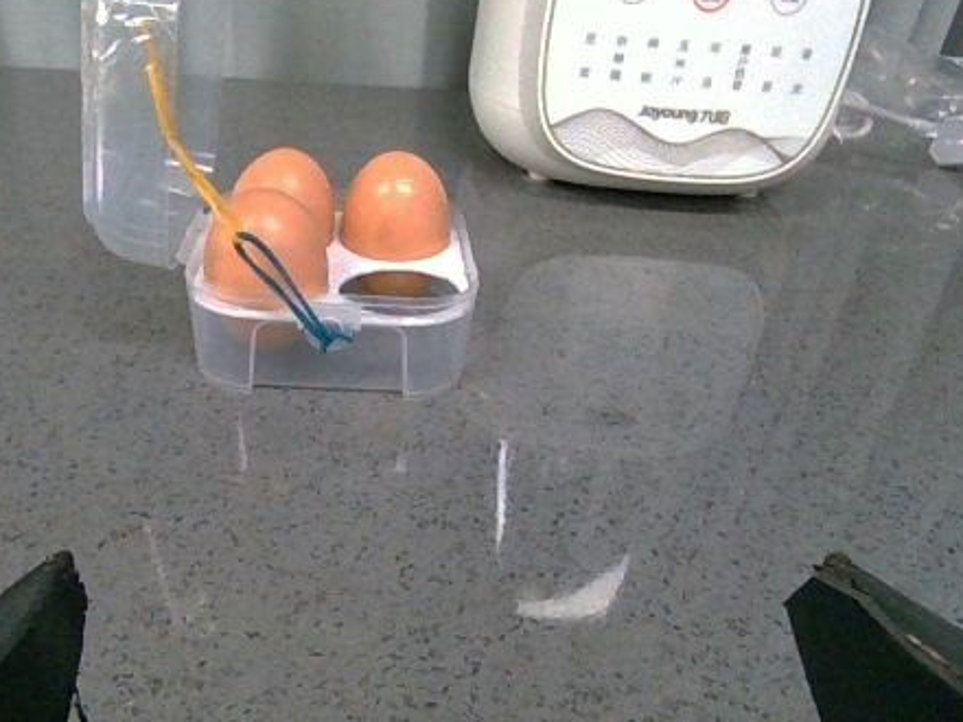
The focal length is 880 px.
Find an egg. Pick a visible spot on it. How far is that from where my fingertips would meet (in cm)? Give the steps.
Where the fingertips would meet: at (436, 586), depth ≈ 10.2 cm
Egg: at (289, 171), depth ≈ 31.9 cm
Forward = object depth - fingertip depth = 31.9 - 10.2 = 21.7 cm
Right of the fingertips ≈ -3.4 cm
Down from the fingertips ≈ -10.6 cm
Total distance = √(forward² + right² + down²) = √(21.7² + (-3.4)² + (-10.6)²) = 24.4 cm
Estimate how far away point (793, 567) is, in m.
0.240
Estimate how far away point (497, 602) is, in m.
0.223
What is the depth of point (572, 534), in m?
0.247
